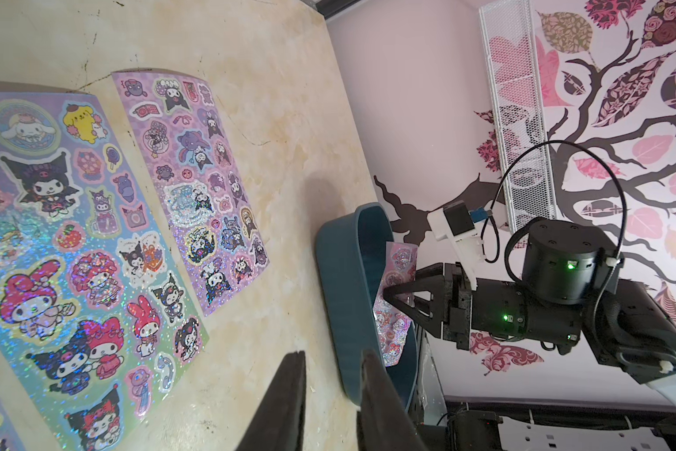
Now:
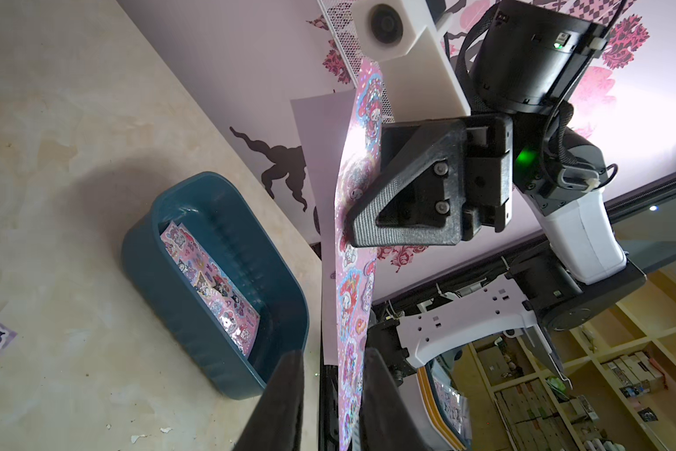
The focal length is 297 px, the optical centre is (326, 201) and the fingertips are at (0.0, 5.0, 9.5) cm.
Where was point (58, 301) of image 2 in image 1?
[286, 253]
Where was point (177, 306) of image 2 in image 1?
[346, 293]
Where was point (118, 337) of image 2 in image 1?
[304, 297]
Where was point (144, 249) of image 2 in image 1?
[339, 240]
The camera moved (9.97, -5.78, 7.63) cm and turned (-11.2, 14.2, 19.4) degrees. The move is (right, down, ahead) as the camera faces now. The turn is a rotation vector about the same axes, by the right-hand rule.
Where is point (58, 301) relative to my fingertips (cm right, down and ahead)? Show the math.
Match in image 1: (286, 253)
Lens distortion: small
With the camera's turn undone = (286, 253) rotated by (11.2, -14.2, -19.4) degrees = (221, 220)
Shift in x = 221 − 58 = 163 px
Pixels from centre = 221 − 326 = -105 px
Depth = (focal length × move right − pixels from centre × move ahead) ÷ shift = (297 × 9.97 − (-105) × 7.63) ÷ 163 = (2961.09 − (-801.15)) ÷ 163 = 3762.24 ÷ 163 = 23.1 cm
Right of the camera ≈ -20.9 cm
Down from the camera ≈ 7.3 cm
Offset = (right, down, depth) − fingertips = (-20.9, 7.3, 23.1) − (0.0, 5.0, 9.5) = (-20.9, 2.3, 13.6) cm
Between the fingers? no
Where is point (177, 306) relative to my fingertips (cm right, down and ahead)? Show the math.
Match in image 1: (346, 293)
Lens distortion: small
With the camera's turn undone = (346, 293) rotated by (11.2, -14.2, -19.4) degrees = (293, 234)
Shift in x = 293 − 177 = 116 px
Pixels from centre = 293 − 326 = -33 px
Depth = (focal length × move right − pixels from centre × move ahead) ÷ shift = (297 × 9.97 − (-33) × 7.63) ÷ 116 = (2961.09 − (-251.79)) ÷ 116 = 3212.88 ÷ 116 = 27.7 cm
Right of the camera ≈ -13.9 cm
Down from the camera ≈ 9.2 cm
Offset = (right, down, depth) − fingertips = (-13.9, 9.2, 27.7) − (0.0, 5.0, 9.5) = (-13.9, 4.2, 18.2) cm
Between the fingers? no
